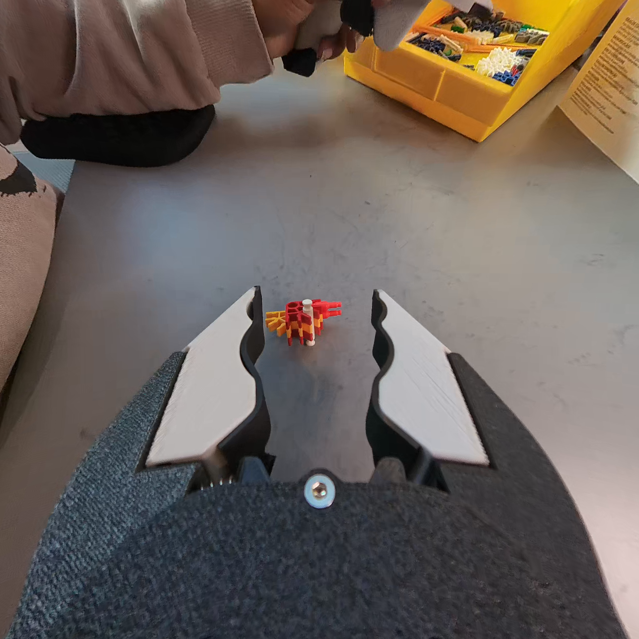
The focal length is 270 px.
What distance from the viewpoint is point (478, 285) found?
20.4 centimetres

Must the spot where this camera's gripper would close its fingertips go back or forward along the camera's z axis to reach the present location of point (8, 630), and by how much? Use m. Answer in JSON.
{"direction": "back", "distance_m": 0.030}

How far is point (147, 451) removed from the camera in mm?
62

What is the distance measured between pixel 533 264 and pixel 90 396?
12.95 inches

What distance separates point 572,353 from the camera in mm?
182

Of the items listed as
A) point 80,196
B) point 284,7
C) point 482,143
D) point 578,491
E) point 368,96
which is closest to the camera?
point 578,491

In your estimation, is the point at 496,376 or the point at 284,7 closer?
the point at 496,376

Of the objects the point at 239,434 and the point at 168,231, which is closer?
the point at 239,434

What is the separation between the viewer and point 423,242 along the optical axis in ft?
0.724

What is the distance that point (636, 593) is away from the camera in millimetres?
131

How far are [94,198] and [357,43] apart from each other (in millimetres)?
273

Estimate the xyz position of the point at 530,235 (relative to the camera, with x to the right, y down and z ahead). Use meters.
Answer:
(0.176, -0.070, 0.224)

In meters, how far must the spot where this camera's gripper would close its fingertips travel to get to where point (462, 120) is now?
0.254

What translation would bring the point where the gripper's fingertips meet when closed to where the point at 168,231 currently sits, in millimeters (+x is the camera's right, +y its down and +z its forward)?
(-126, -59, 71)

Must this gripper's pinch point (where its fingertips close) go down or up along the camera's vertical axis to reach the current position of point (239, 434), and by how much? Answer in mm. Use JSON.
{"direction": "down", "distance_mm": 43}

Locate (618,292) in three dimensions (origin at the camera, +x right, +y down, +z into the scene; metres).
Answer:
(0.225, -0.020, 0.201)

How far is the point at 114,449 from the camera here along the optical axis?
0.063 m

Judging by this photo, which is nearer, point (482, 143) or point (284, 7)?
point (284, 7)

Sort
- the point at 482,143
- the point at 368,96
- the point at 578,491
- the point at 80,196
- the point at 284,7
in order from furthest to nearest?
the point at 368,96 → the point at 482,143 → the point at 80,196 → the point at 284,7 → the point at 578,491

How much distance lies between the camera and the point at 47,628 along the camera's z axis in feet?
0.130

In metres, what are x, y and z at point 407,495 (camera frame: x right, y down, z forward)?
(0.017, 0.034, 0.051)

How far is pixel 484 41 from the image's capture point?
0.335 metres

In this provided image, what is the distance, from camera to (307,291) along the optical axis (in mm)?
201

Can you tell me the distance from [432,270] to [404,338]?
0.432 feet

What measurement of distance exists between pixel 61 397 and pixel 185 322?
0.274ft

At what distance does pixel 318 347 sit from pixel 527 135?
319 mm

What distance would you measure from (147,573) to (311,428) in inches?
4.88
